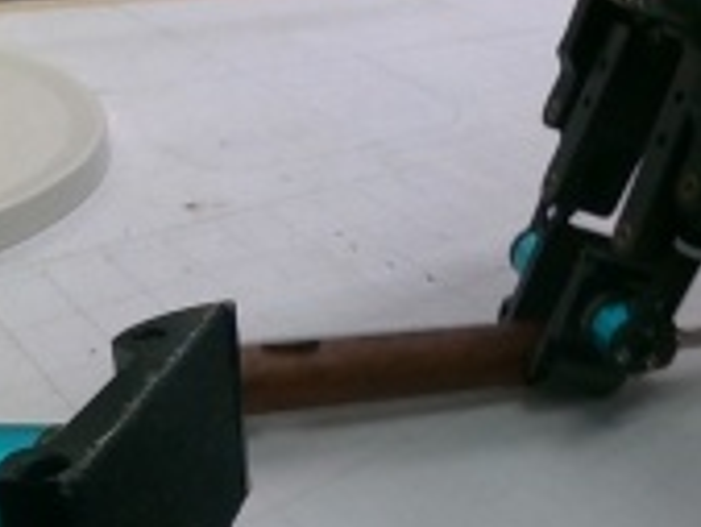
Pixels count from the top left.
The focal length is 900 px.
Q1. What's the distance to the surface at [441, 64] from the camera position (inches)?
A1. 19.5 in

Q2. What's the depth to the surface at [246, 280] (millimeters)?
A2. 285 mm

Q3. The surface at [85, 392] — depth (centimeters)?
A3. 23.4 cm

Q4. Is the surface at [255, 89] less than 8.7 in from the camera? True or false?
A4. false

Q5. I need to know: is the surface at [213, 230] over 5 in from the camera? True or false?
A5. true

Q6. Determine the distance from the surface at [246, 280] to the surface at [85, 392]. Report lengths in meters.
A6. 0.068 m

